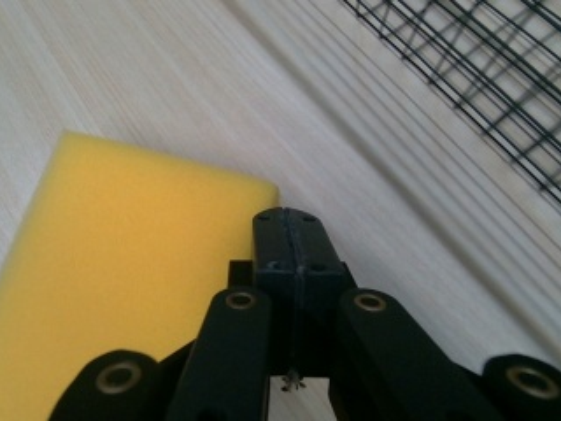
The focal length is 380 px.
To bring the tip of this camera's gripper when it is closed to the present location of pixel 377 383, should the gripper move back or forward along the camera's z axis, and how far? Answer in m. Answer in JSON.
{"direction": "back", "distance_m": 0.059}

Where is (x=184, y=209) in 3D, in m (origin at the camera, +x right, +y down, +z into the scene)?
(-0.028, 0.000, 0.109)

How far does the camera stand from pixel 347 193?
0.449 feet

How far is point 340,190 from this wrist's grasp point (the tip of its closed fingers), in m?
0.036

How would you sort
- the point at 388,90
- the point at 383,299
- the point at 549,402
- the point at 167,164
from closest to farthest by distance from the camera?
the point at 549,402, the point at 383,299, the point at 167,164, the point at 388,90

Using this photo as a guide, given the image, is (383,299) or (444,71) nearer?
(383,299)

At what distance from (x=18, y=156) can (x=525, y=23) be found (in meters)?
0.203

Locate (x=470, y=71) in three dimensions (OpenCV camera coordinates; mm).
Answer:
(70, -52, 147)

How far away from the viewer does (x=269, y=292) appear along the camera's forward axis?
0.250ft

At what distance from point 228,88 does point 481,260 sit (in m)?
0.109

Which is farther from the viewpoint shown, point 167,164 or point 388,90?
point 388,90

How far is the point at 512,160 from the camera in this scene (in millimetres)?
138

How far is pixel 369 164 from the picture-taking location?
0.458 ft

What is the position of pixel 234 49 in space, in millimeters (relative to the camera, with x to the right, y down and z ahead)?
(-19, -65, 154)

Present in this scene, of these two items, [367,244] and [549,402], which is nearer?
[549,402]

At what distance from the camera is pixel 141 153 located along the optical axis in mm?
132

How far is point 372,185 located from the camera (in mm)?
137

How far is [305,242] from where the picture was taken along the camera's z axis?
0.283ft

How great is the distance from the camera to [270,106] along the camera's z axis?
14.6cm

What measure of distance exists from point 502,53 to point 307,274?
5.00 inches

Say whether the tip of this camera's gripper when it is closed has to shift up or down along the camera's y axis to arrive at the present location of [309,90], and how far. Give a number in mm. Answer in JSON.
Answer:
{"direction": "up", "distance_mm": 52}

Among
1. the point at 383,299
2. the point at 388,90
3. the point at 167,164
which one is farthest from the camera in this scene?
the point at 388,90

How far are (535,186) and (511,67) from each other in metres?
0.046

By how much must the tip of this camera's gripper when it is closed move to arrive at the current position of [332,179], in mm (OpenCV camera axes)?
(20, -17, 26)

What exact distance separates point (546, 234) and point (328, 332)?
9.5 centimetres

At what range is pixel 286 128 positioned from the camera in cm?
14.4

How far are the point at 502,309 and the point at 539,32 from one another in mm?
104
